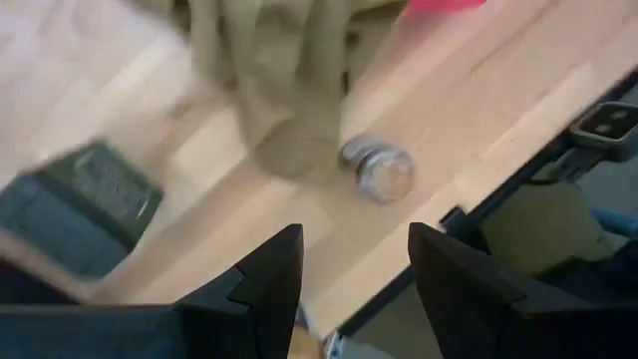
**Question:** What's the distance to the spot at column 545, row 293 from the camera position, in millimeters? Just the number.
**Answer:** 60

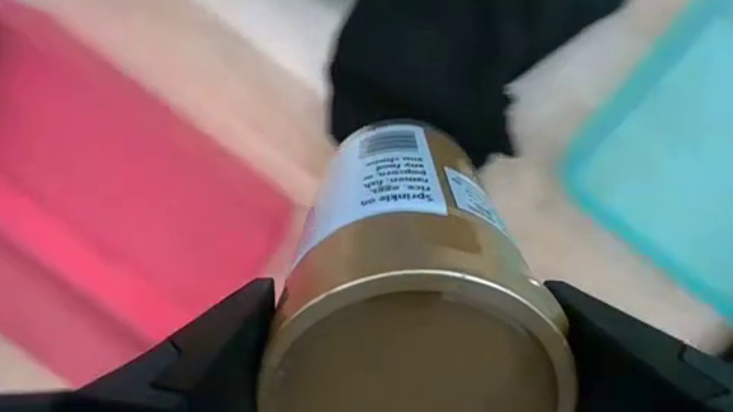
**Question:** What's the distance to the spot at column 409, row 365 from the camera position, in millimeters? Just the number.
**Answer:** 85

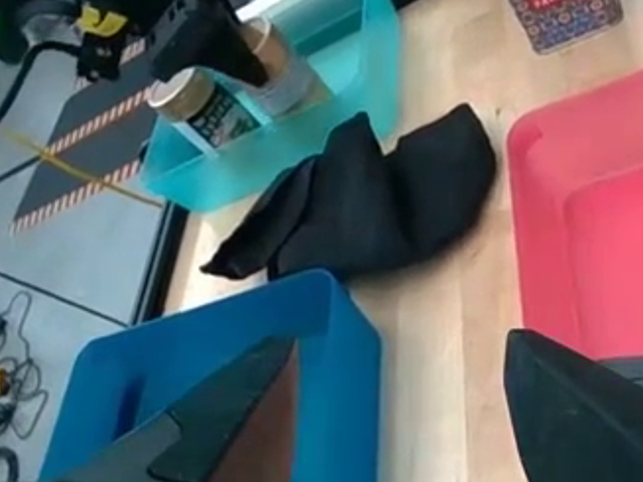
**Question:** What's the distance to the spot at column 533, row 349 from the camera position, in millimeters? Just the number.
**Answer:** 94

